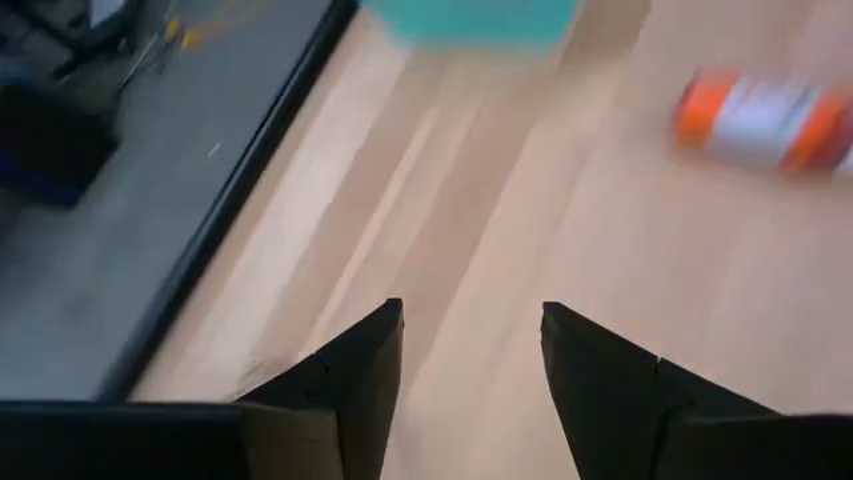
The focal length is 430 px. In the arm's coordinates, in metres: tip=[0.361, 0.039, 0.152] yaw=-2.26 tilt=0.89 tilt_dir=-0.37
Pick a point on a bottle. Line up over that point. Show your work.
Bottle: at (764, 120)
Going straight down, the gripper lands at: (551, 402)
Offset right in the picture ≈ 0.132 m
Offset up in the picture ≈ 0.128 m
Picture right, in the arm's axes = (cos(yaw), sin(yaw)) = (cos(-2.26), sin(-2.26)) = (-0.636, -0.772)
Picture up, in the arm's axes = (-sin(yaw), cos(yaw)) = (0.772, -0.636)
Move = offset right * picture right + offset up * picture up = 0.132 * (-0.636, -0.772) + 0.128 * (0.772, -0.636) = (0.015, -0.183) m
New position = tip + move = (0.361, 0.039) + (0.015, -0.183) = (0.376, -0.144) m
Length of the move = sqrt(0.015^2 + (-0.183)^2) = 0.184 m
Lined up to begin with (within 0.02 m)? 0.184 >= 0.02, so no
